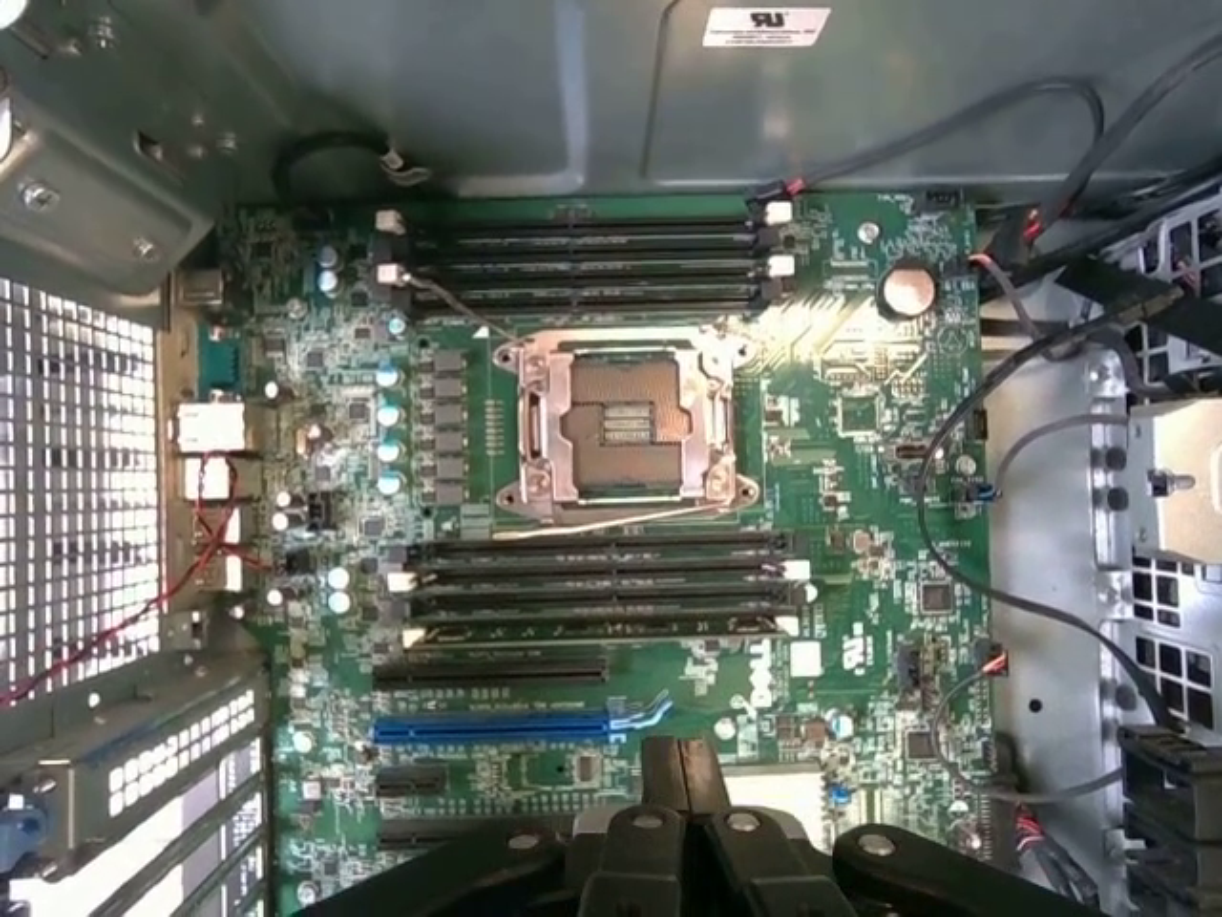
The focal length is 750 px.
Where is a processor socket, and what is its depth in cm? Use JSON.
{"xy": [625, 409], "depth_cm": 29.5}
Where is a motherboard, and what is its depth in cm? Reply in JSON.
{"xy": [579, 463], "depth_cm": 29.4}
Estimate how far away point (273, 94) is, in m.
0.218
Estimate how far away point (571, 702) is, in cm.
29.4
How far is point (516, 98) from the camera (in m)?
0.228
